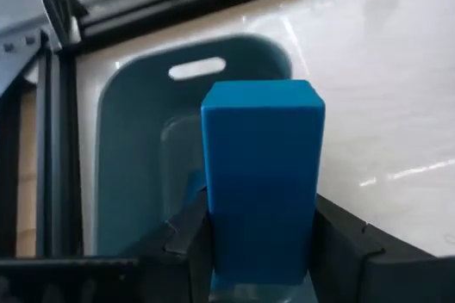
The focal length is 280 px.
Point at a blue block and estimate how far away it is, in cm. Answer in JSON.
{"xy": [262, 114], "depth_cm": 6.6}
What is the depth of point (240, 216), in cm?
7.9
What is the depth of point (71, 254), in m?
0.180
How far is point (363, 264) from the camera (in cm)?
6.0
